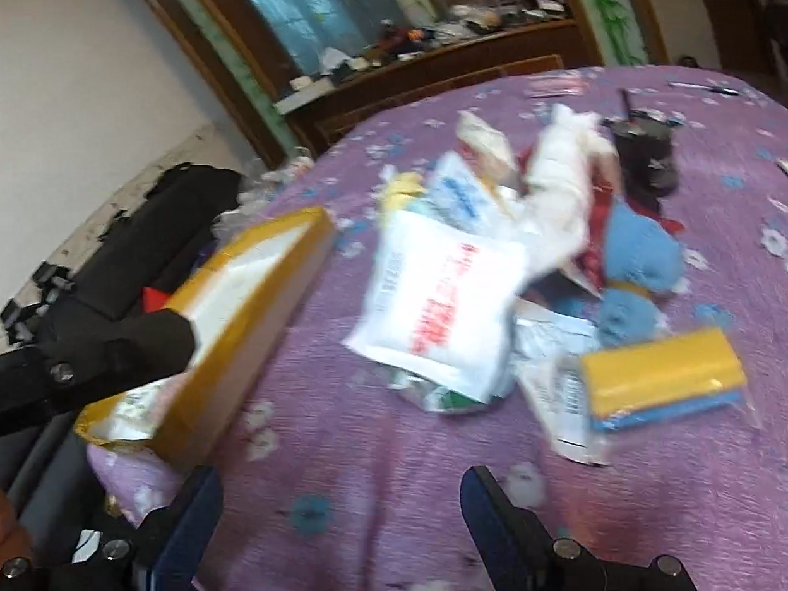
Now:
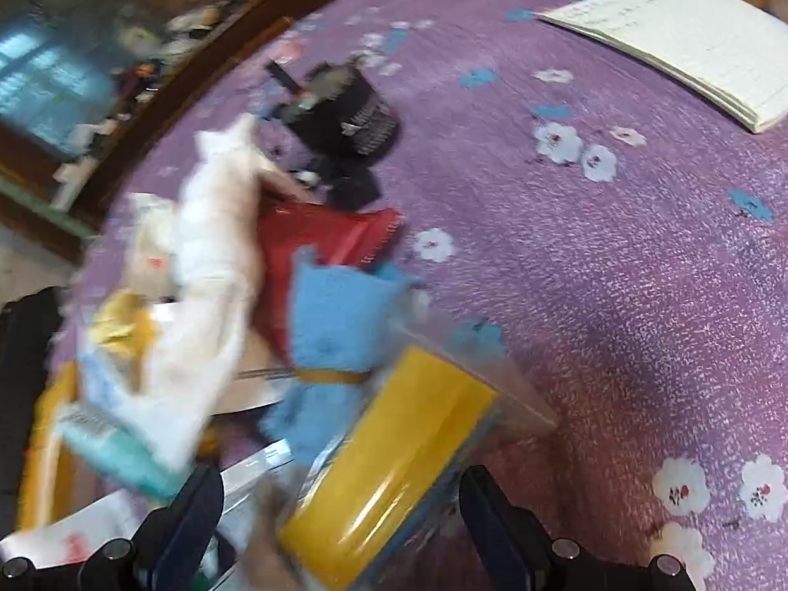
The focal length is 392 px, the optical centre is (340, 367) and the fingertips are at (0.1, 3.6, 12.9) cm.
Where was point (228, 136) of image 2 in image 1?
[581, 117]
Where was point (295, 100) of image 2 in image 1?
[626, 125]
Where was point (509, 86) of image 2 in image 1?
[752, 197]
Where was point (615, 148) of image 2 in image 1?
out of view
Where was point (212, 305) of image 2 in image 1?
[573, 203]
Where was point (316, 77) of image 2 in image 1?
[641, 118]
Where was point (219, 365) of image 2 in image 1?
[574, 238]
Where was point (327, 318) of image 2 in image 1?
[649, 253]
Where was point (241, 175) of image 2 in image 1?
[593, 148]
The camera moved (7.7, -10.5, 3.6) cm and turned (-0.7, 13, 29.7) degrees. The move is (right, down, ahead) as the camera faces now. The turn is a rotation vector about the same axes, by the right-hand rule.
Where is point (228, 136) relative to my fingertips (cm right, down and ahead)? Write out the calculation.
Same point in image 1: (581, 117)
Lens distortion: too large to triangulate
Depth by eye: about 18.0 cm
Right of the camera: about -6.2 cm
Down from the camera: about -12.7 cm
From the fingertips = (right, down, depth) - fingertips = (-6.2, -12.7, 18.0) - (0.1, 3.6, 12.9) = (-6.3, -16.3, 5.1) cm
Would closing now pinch that exact spot? no
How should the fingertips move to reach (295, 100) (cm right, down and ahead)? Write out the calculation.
Same point in image 1: (626, 125)
Lens distortion: too large to triangulate
Depth by eye: about 18.8 cm
Right of the camera: about -2.7 cm
Down from the camera: about -15.6 cm
From the fingertips = (right, down, depth) - fingertips = (-2.7, -15.6, 18.8) - (0.1, 3.6, 12.9) = (-2.8, -19.2, 5.9) cm
Would closing now pinch that exact spot? no
